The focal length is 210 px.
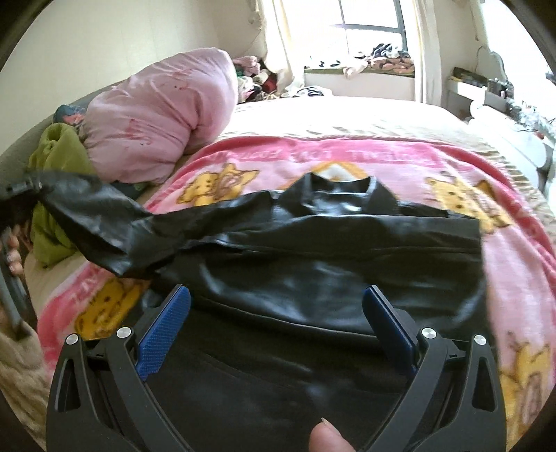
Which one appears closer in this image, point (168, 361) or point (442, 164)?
point (168, 361)

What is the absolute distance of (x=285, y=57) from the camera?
1868 mm

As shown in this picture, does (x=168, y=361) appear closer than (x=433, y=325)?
No

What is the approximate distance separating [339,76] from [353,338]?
278.1 cm

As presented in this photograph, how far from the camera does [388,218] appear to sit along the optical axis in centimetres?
24.0

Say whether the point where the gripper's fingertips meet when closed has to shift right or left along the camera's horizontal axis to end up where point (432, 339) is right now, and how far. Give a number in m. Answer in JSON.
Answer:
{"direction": "right", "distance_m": 0.059}

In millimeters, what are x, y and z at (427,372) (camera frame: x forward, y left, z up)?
(43, -48, -46)

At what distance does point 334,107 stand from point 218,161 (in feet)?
2.534

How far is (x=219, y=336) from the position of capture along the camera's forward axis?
0.676ft

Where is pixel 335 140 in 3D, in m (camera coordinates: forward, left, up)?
(0.576, -0.176, 0.258)

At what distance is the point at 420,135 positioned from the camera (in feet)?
1.897

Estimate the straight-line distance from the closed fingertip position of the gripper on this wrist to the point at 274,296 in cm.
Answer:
10.4

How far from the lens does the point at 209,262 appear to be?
0.257 m

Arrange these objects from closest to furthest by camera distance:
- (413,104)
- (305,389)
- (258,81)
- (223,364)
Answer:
(305,389) < (223,364) < (413,104) < (258,81)

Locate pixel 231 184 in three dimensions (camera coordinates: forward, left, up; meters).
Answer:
(0.459, 0.099, 0.097)

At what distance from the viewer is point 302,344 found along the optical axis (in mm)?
185

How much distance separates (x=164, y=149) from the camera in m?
0.593

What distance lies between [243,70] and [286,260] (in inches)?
85.75

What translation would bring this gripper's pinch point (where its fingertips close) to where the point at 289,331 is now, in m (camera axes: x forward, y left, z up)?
(0.061, -0.012, -0.063)

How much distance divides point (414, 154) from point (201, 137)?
72.6 centimetres

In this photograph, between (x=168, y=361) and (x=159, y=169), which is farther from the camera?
(x=159, y=169)

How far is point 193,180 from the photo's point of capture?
55.6cm

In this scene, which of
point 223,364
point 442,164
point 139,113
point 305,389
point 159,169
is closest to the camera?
point 305,389

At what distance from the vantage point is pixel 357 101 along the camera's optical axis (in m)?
1.099

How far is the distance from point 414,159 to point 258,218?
0.419m

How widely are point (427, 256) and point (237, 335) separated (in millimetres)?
232

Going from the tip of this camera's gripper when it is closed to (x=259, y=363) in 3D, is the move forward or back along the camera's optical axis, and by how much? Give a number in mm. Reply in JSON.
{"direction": "forward", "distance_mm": 49}
